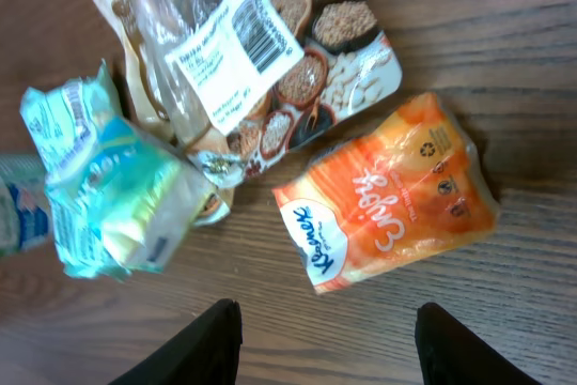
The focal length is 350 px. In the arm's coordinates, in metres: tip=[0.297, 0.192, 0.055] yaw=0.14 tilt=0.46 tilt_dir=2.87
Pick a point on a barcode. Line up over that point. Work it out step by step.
Barcode: at (264, 48)
Where the gripper would land: (372, 263)
Error right in the picture ≈ -0.037 m
Error up in the picture ≈ 0.074 m
Picture right, in the arm's axes = (cos(yaw), sin(yaw)) = (cos(0.14), sin(0.14)) = (0.990, 0.140)
Picture up, in the arm's axes = (-sin(yaw), cos(yaw)) = (-0.140, 0.990)
Move = error right × picture right + error up × picture up = -0.037 × (0.990, 0.140) + 0.074 × (-0.140, 0.990) = (-0.047, 0.068) m
Goal = tip + move = (0.297, 0.192) + (-0.047, 0.068) = (0.250, 0.260) m
Distance to move = √((-0.047)² + 0.068²) = 0.083 m
Lined up before moving (within 0.02 m)? 0.083 ≥ 0.02, so no
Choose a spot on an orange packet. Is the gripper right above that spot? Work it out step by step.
Orange packet: at (390, 203)
Where the gripper would land: (372, 263)
Error right in the picture ≈ 0.006 m
Error up in the picture ≈ 0.023 m
Picture right, in the arm's axes = (cos(yaw), sin(yaw)) = (cos(0.14), sin(0.14)) = (0.990, 0.140)
Picture up, in the arm's axes = (-sin(yaw), cos(yaw)) = (-0.140, 0.990)
Move = error right × picture right + error up × picture up = 0.006 × (0.990, 0.140) + 0.023 × (-0.140, 0.990) = (0.003, 0.024) m
Goal = tip + move = (0.297, 0.192) + (0.003, 0.024) = (0.300, 0.216) m
Distance to move = √(0.003² + 0.024²) = 0.024 m
Lined up (within 0.02 m)? 0.024 ≥ 0.02, so no
